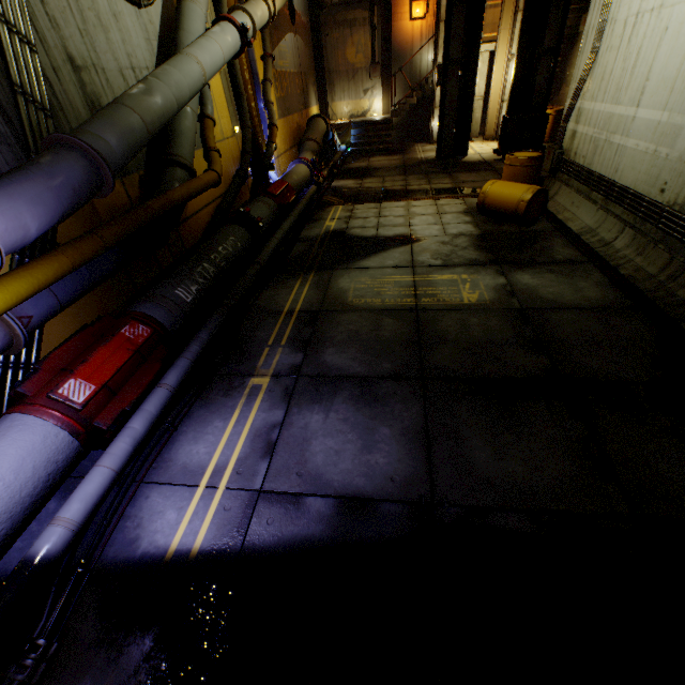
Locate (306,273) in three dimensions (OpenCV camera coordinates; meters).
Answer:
(-0.68, -1.32, 6.53)

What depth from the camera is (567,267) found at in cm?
583

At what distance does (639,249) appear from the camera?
5.58 meters

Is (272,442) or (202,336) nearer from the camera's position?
(272,442)

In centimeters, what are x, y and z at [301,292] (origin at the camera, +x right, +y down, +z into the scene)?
(-71, -86, 594)

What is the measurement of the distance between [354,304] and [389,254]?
6.56 ft

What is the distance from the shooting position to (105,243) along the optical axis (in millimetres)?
3682

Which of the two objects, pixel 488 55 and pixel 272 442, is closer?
pixel 272 442

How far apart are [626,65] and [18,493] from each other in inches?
401

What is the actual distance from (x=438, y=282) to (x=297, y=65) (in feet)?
46.7

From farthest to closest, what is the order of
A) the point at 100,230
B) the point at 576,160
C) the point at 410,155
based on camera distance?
1. the point at 410,155
2. the point at 576,160
3. the point at 100,230

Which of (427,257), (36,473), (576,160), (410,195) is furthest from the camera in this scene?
(410,195)

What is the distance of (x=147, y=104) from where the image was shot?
415 centimetres

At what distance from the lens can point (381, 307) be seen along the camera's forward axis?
532 cm

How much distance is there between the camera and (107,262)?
413cm

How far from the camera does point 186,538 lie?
2785 millimetres

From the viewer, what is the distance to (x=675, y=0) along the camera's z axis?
4941mm

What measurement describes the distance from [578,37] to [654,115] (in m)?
13.6

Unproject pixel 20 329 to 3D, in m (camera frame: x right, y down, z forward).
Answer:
(-2.92, -0.12, 3.11)

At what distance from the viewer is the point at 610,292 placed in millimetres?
5094

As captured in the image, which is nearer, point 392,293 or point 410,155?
point 392,293

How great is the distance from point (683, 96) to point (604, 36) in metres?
3.11

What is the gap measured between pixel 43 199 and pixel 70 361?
1.56 m
